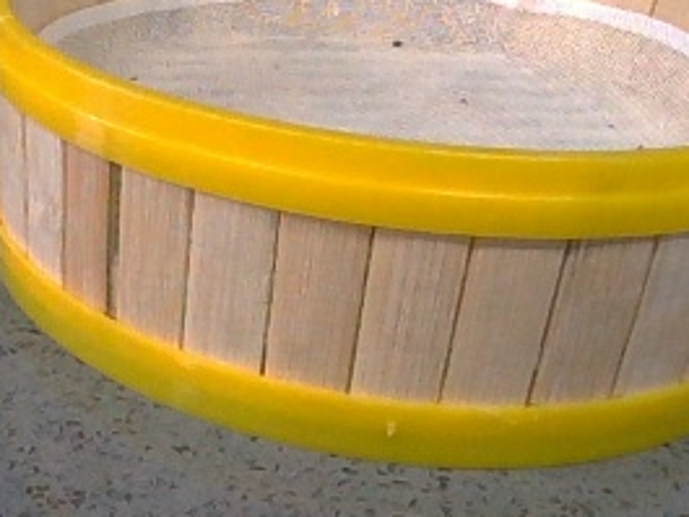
Who's farther from the camera here, the surface at (568, 515) or the surface at (612, 68)?
Answer:
The surface at (612, 68).
Where along the depth axis is the surface at (253, 53), counting from the camera (centimetres)? Round it. Don't use digits.
Answer:
Thirty-six centimetres.
What depth does the camera see the surface at (118, 406) at (centimetres)? Round it. Don't use digits.
Answer:
Twenty-two centimetres.
